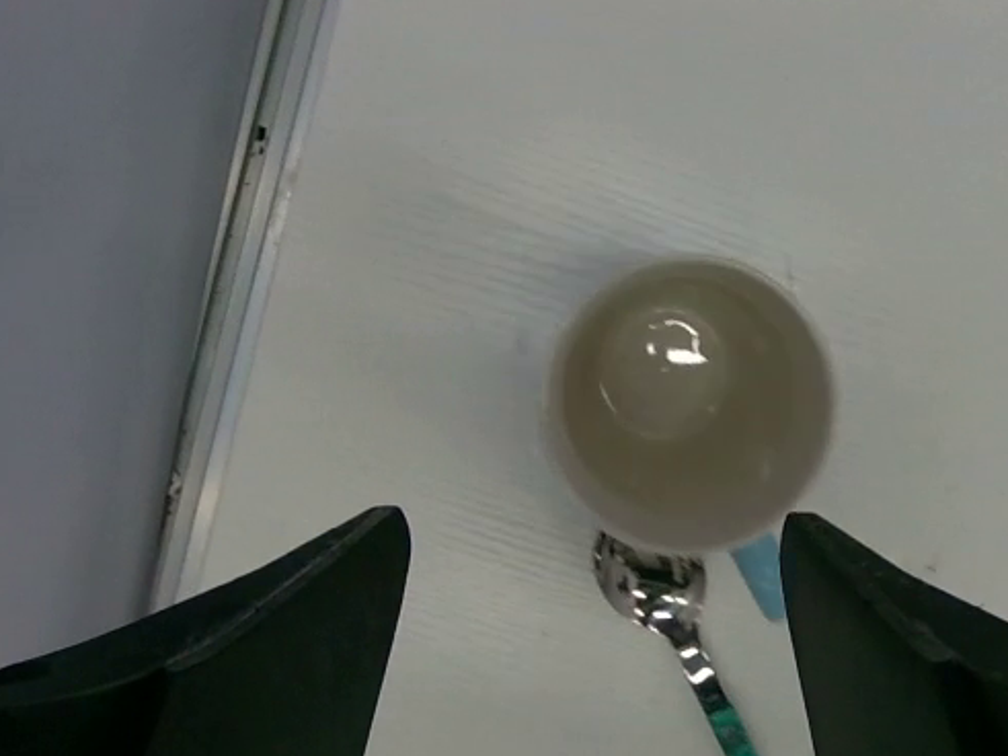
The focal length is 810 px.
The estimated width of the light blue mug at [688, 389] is 0.078 m.
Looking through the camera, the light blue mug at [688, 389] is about 0.233 m away.
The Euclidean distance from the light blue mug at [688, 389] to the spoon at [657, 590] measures 0.111 m.
